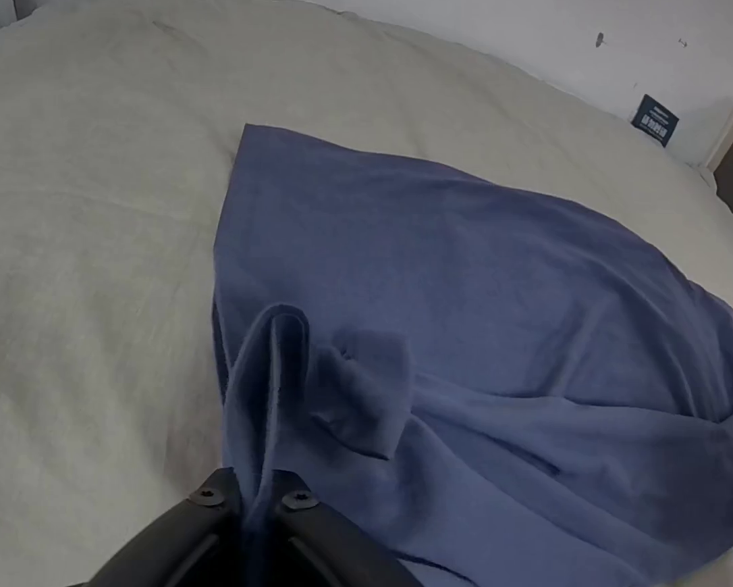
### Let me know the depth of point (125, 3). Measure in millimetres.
Point (125, 3) sits about 538 millimetres away.

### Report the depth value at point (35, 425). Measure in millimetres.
Its depth is about 126 millimetres.

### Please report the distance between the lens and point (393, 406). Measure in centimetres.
Its depth is about 18.0 centimetres.

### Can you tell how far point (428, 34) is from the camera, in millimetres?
Maybe 775 millimetres.

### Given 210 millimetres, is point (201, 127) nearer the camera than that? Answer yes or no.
no

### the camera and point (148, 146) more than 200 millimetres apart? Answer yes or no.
yes

